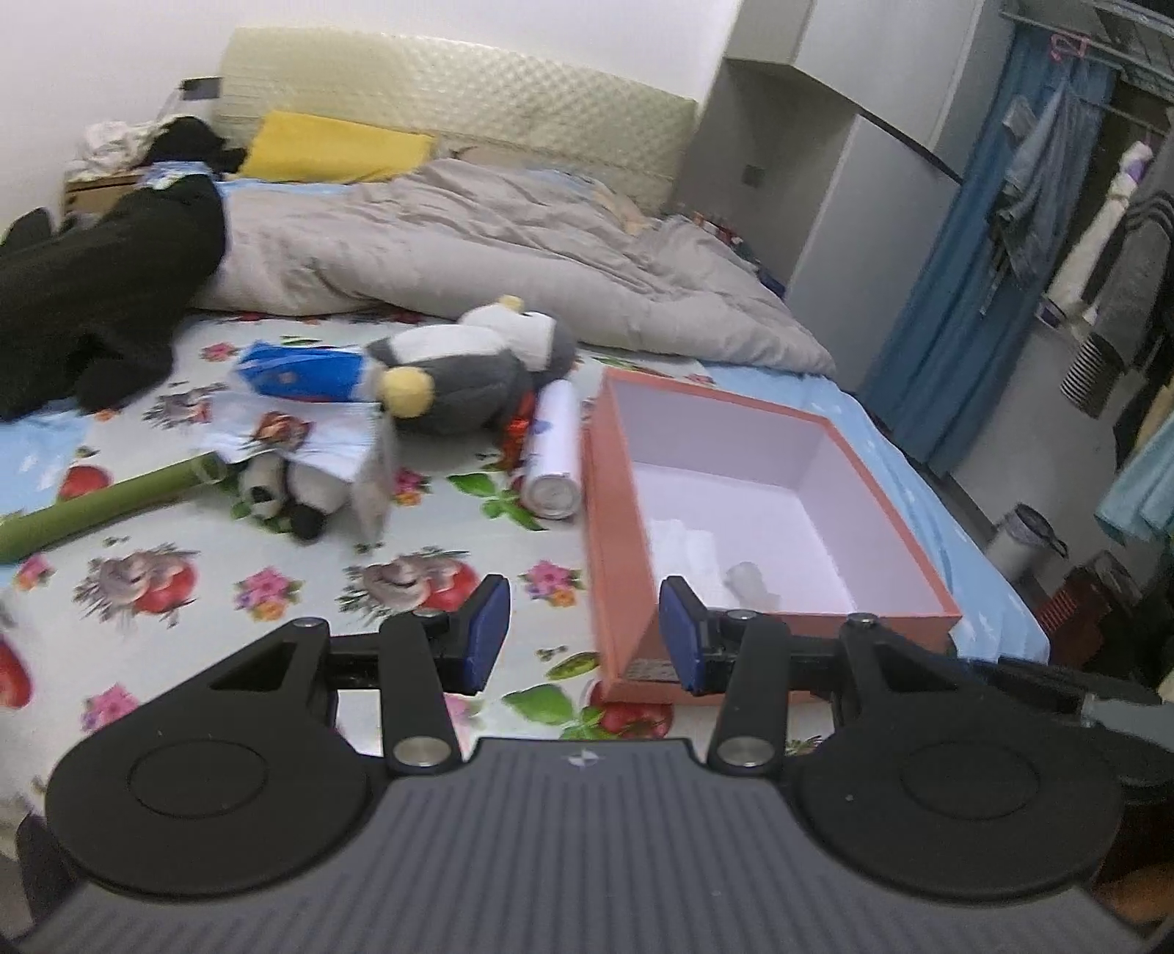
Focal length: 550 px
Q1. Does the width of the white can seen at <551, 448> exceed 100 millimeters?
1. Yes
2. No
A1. 2

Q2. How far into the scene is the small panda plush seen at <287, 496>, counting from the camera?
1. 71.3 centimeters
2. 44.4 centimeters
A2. 2

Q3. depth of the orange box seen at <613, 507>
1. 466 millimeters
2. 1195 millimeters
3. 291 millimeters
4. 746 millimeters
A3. 1

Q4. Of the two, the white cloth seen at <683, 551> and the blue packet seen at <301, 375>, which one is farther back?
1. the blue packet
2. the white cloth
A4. 2

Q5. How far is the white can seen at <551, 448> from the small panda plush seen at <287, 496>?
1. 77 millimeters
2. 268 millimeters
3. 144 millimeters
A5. 2

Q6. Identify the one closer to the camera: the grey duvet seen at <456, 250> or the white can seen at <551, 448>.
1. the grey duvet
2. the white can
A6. 2

